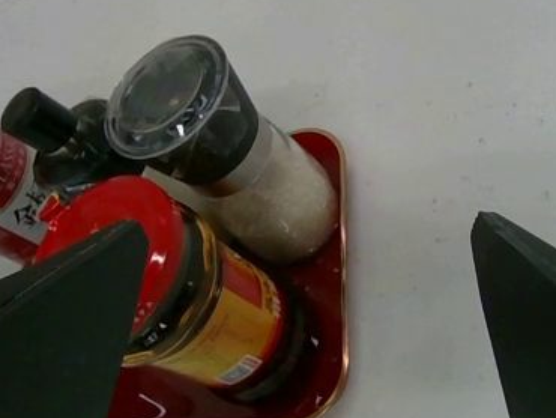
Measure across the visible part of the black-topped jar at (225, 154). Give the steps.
Real size ≈ 13.5 cm
Endpoints: (135, 64), (318, 247)
Apparent size = sqrt((318 - 135)^2 + (247 - 64)^2) = 259 px
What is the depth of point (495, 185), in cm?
31.5
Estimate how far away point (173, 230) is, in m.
0.207
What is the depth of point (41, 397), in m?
0.095
